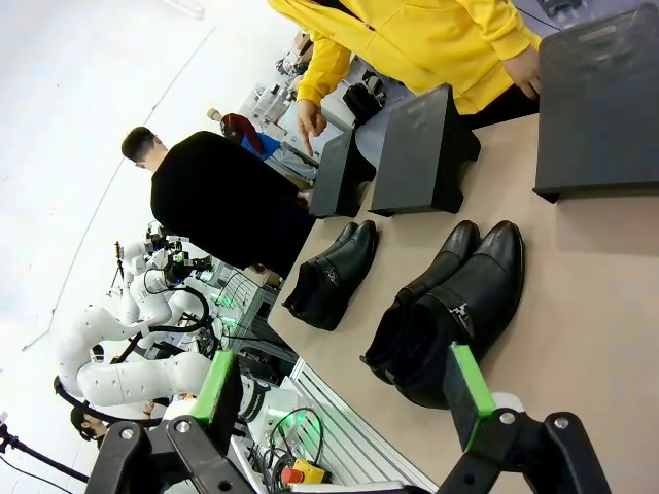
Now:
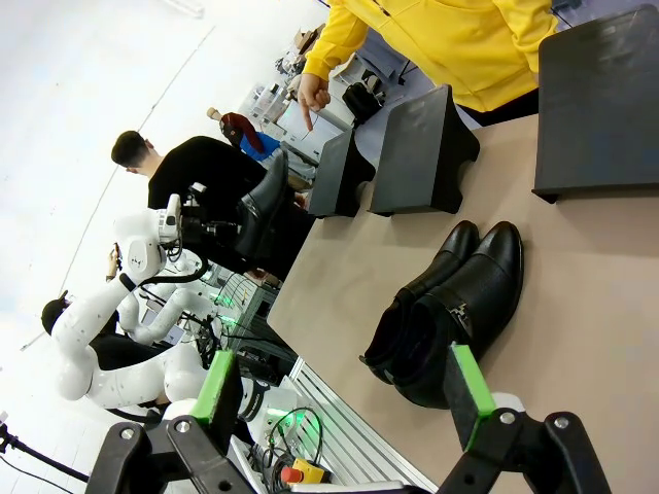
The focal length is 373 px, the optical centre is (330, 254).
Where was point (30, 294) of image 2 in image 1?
[30, 295]
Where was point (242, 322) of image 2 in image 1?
[243, 323]
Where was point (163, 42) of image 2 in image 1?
[163, 43]
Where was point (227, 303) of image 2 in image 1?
[227, 303]
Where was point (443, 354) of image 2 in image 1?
[443, 354]
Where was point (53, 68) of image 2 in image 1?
[53, 69]
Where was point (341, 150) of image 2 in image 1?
[341, 151]
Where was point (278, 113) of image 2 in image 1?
[279, 114]
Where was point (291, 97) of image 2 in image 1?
[292, 98]
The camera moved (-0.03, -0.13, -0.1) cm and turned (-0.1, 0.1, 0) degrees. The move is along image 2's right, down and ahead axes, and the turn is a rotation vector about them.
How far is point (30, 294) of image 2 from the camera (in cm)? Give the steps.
Same point in image 1: (30, 295)
Lens distortion: too large to triangulate
Estimated depth ≈ 380.9 cm
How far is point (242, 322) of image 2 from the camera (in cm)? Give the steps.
Same point in image 1: (243, 323)
Lens distortion: small
With the camera's turn undone = (243, 323) rotated by (0.1, -0.1, 0) degrees = (242, 322)
Shift in x = 242 - 242 = 0 px, too small to triangulate
Estimated depth ≈ 208.5 cm
